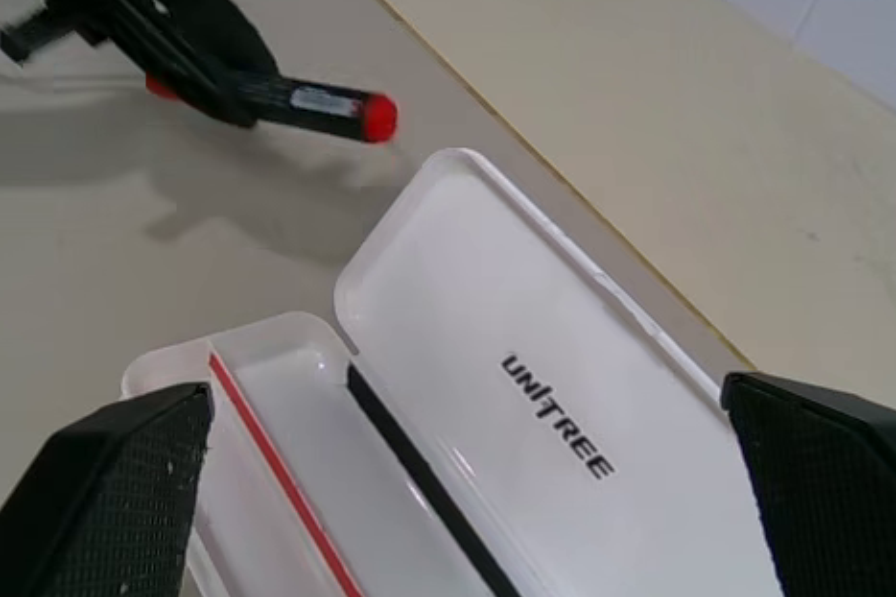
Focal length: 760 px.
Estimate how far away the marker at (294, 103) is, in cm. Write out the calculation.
Actual size ≈ 6.8 cm
Endpoints: (237, 94), (395, 121)
Apparent size = √((395 - 237)² + (121 - 94)²) = 160 px
Depth = focal length · actual size / apparent size = 760 · 6.8 / 160 = 32.3 cm
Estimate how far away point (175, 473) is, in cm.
9.1
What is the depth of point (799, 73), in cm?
64.0
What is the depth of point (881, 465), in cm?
7.0
